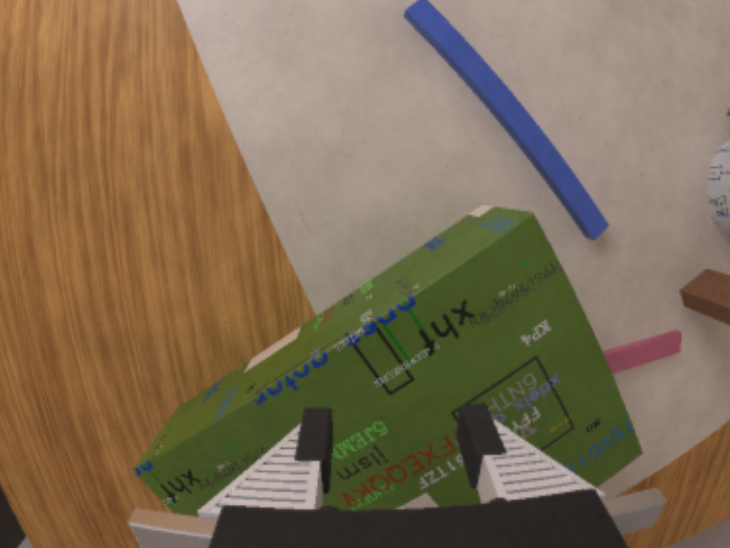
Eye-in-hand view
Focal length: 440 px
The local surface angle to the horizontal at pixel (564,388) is 0 deg.
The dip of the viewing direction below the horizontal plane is 79 deg.
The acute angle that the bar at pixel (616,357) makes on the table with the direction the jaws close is 9 deg.
